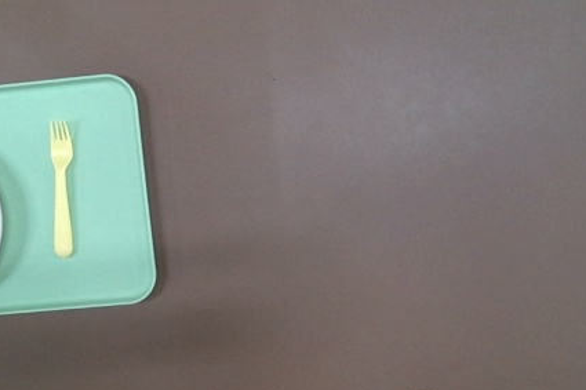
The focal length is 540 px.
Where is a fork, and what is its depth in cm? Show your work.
Position in the image: (61, 144)
Edges: (62, 121), (62, 257)
Span in pixels = 257 - 121 = 136 px
Real span: about 15.7 cm
Depth = focal length * real span / span in pixels = 540 * 15.7 / 136 = 62.3 cm
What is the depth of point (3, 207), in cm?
62.4
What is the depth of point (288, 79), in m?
0.606
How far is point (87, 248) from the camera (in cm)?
62.5
